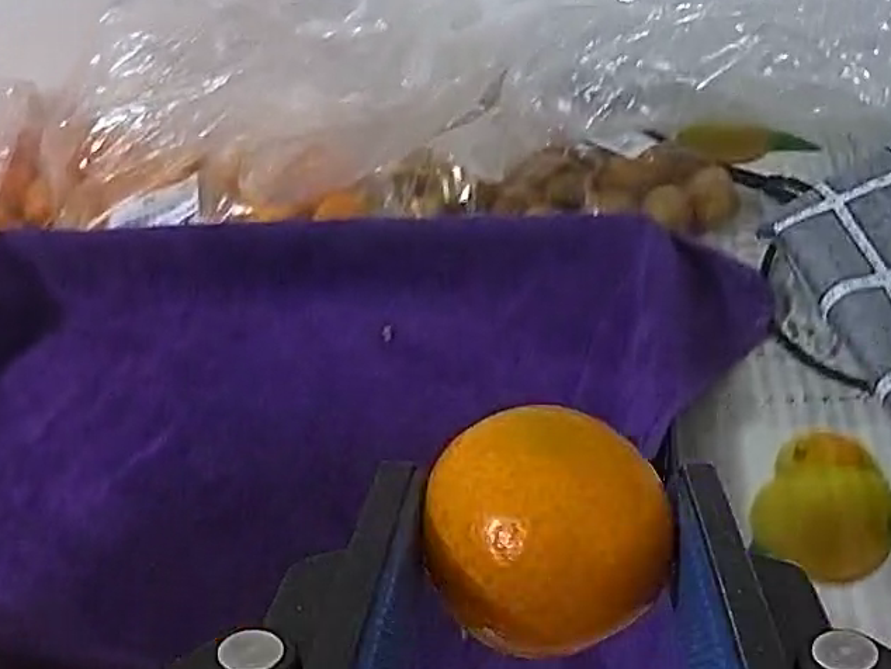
Operator: If you stood where the camera is, facing the same way, which way, left or right, would you turn your head to look straight at the grey checked cloth at x=884, y=241?
Robot: Right.
Operator: Compared with the left side of the image, does the right side show more or less of the purple towel at x=111, y=437?
Robot: Less.
